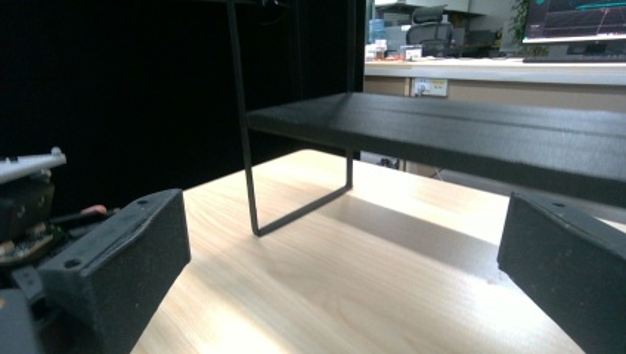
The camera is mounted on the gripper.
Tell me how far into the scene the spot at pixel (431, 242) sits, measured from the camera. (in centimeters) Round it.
The depth is 41 centimeters.
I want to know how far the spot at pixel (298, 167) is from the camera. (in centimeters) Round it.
About 66 centimeters.
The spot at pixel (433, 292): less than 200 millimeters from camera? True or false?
False
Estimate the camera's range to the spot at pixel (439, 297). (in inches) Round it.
Around 13 inches.
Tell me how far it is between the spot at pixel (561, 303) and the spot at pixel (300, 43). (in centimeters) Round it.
Straight line: 156 centimeters.
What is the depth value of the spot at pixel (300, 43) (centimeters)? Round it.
Roughly 149 centimeters.
